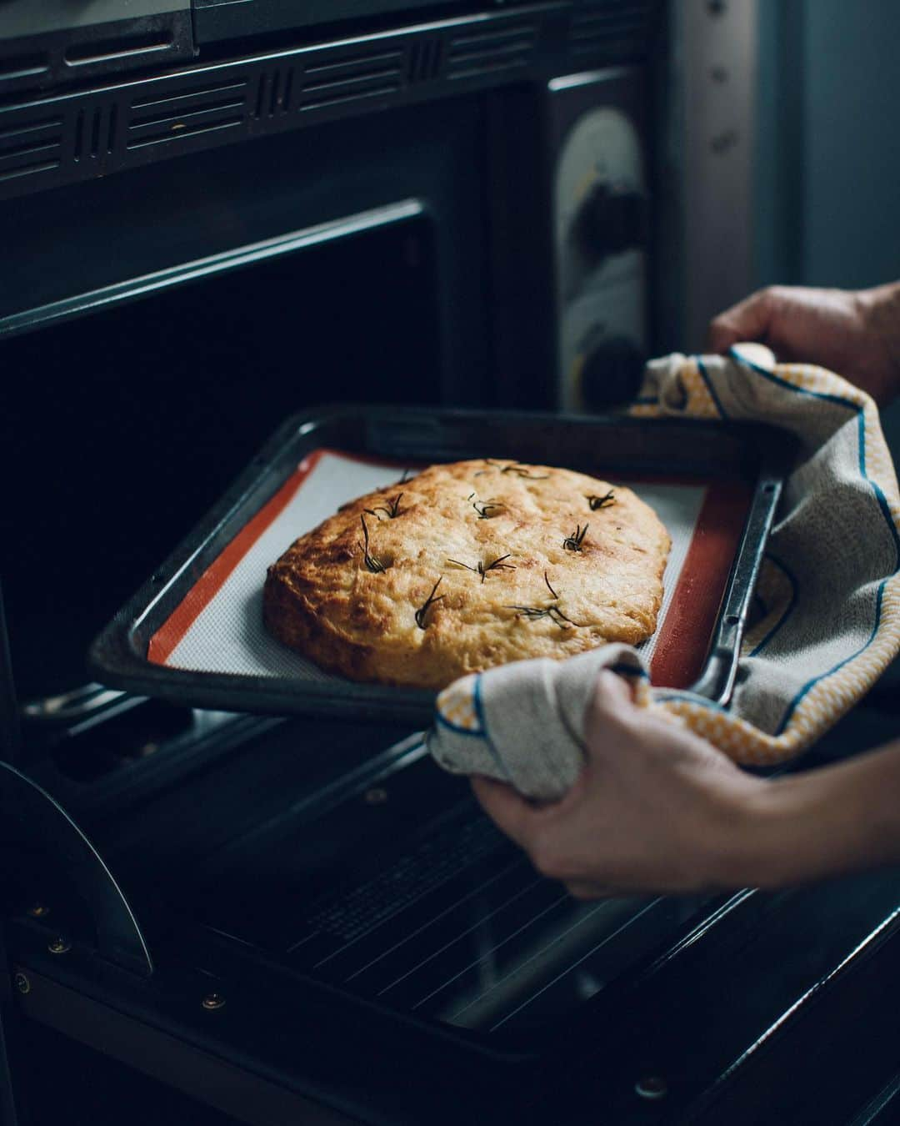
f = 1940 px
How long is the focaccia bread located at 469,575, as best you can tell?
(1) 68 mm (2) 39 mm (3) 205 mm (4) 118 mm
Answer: 3
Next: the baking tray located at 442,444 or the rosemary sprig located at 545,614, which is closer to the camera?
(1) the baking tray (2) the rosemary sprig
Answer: 2
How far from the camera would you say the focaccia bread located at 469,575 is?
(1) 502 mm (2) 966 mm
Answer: 2
